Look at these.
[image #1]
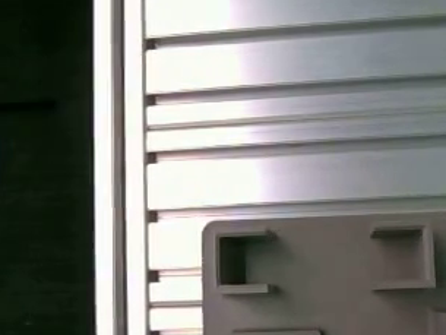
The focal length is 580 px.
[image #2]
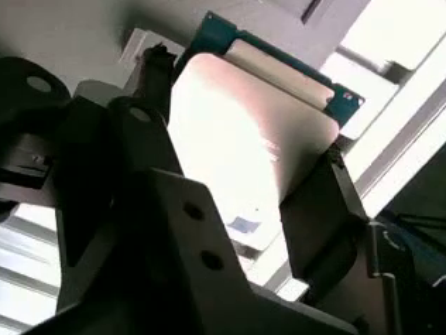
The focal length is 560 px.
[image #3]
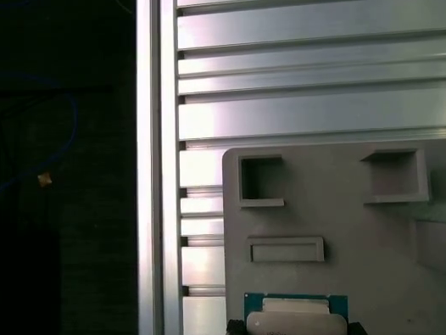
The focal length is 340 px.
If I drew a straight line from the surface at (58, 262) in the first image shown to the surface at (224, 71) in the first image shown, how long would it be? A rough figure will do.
1052mm
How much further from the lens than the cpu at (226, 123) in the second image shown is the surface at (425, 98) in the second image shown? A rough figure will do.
99mm
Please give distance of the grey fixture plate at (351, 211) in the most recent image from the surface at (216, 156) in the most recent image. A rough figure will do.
117mm
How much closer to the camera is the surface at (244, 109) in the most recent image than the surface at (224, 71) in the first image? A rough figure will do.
133mm
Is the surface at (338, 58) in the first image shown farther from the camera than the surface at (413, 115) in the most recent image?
yes
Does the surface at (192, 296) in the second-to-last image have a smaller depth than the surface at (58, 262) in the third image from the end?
yes
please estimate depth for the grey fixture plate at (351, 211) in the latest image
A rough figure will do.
258mm
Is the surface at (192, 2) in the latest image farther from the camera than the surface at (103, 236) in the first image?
no
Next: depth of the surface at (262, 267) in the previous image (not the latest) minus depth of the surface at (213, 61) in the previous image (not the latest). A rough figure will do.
166mm
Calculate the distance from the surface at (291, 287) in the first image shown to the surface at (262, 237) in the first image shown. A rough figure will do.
36mm
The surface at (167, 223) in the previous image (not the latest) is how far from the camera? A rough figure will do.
84mm
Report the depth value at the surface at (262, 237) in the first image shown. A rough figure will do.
359mm
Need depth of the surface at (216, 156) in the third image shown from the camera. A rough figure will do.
281mm
